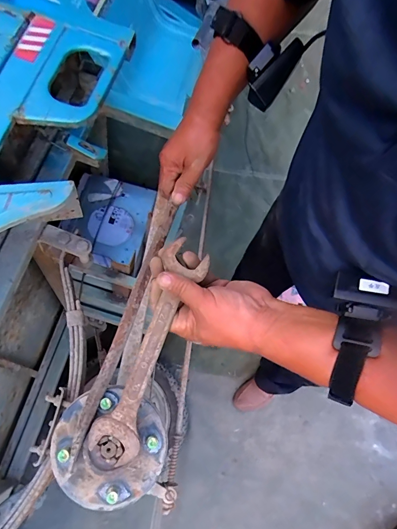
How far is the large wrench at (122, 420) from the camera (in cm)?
35.9
